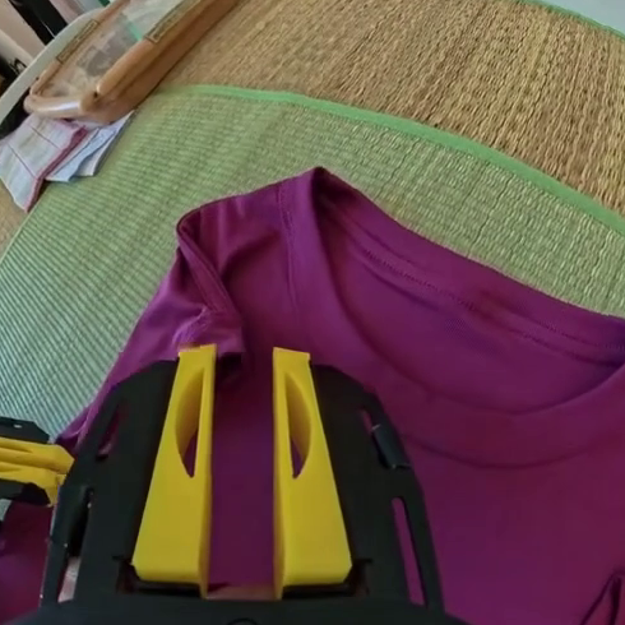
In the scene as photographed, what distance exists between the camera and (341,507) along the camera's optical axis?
0.068 metres

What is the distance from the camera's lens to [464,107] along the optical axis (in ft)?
0.762

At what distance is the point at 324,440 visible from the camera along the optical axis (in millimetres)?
83

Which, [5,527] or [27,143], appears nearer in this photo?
[5,527]

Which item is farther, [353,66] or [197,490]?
[353,66]

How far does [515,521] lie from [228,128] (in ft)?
1.136

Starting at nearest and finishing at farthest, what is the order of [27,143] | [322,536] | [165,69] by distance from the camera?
[322,536], [165,69], [27,143]

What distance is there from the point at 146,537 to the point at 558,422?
0.594 ft

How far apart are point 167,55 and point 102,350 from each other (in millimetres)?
363

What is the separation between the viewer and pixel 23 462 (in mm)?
166

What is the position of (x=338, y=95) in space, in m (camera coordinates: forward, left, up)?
(0.271, -0.027, 0.179)

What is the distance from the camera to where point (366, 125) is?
24.8 cm

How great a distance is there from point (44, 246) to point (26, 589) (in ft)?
1.193

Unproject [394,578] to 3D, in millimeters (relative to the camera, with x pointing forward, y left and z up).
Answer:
(55, -18, -49)

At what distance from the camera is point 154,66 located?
0.351 meters

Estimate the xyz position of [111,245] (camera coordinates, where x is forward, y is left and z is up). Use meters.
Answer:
(0.289, 0.179, 0.066)

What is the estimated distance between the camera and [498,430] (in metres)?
0.158

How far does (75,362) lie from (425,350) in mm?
268

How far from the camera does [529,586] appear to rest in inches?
4.95

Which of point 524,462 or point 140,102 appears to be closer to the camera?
point 524,462

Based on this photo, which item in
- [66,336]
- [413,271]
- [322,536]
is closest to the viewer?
[322,536]

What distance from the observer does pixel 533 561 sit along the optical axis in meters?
0.130

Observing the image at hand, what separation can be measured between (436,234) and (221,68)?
30.7 centimetres
